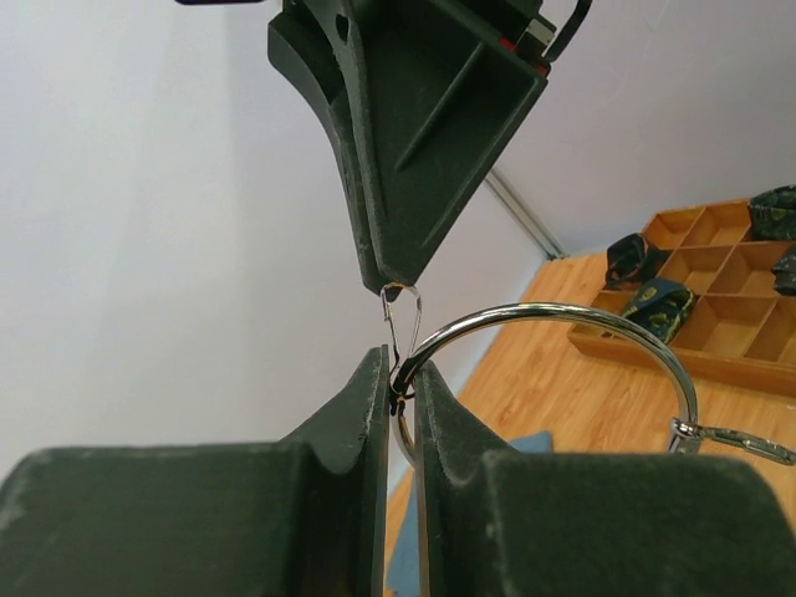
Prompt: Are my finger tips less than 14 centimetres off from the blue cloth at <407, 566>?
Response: Yes

